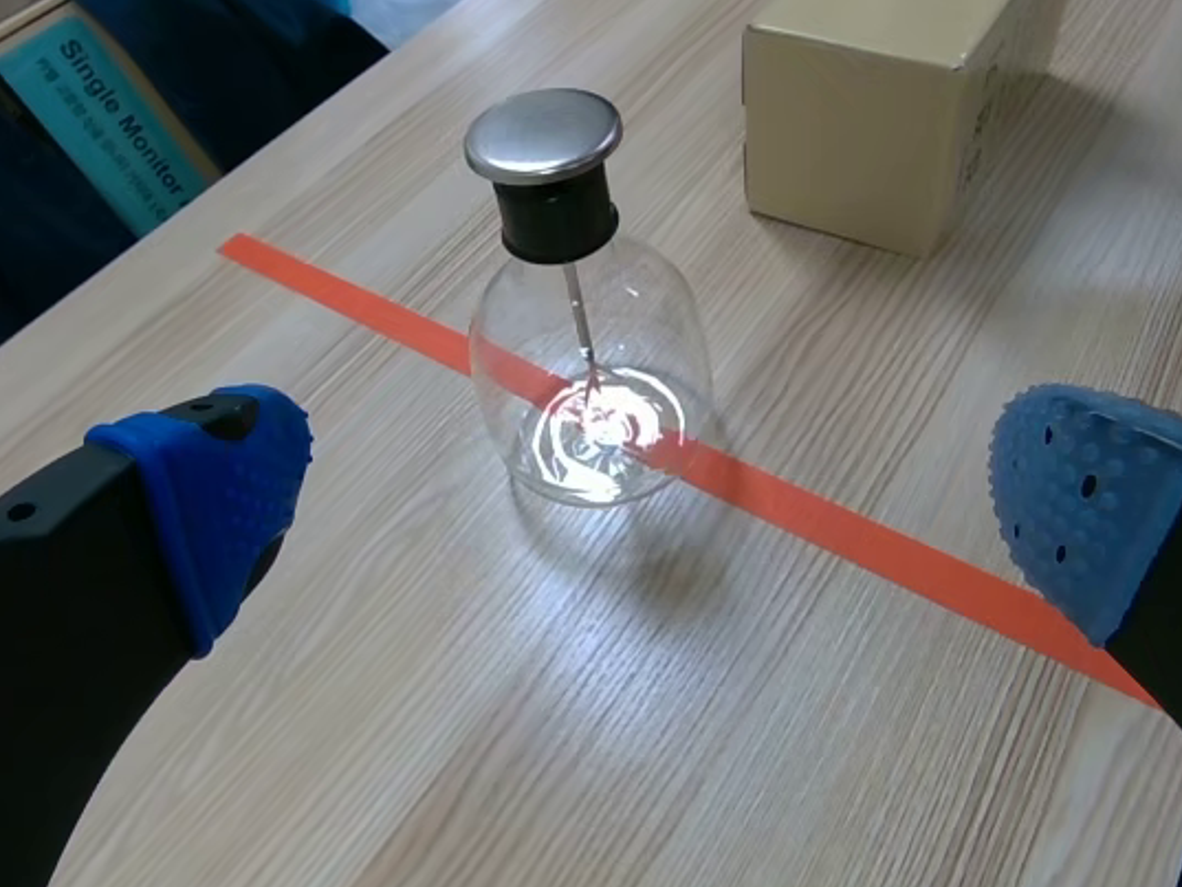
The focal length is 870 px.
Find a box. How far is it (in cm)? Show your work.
Pixel: (863, 86)
Edge pixels: (769, 4), (991, 111)
Span in pixels = sqrt((991 - 769)^2 + (111 - 4)^2) = 246 px
Real span: about 11.2 cm
Distance = focal length * real span / span in pixels = 870 * 11.2 / 246 = 39.6 cm
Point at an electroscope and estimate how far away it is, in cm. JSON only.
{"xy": [588, 373], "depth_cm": 31.3}
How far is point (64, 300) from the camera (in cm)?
52.3
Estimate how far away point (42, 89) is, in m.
0.55
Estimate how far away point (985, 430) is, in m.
0.35
